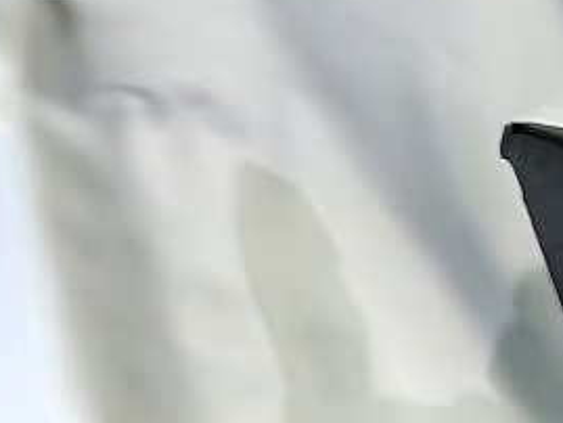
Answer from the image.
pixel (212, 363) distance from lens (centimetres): 18.5
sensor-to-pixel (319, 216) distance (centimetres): 19.1
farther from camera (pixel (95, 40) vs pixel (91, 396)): pixel (95, 40)
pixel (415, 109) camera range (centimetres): 19.4
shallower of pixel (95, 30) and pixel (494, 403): pixel (494, 403)
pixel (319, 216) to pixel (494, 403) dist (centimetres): 6.6
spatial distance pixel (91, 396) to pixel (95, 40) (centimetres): 13.6
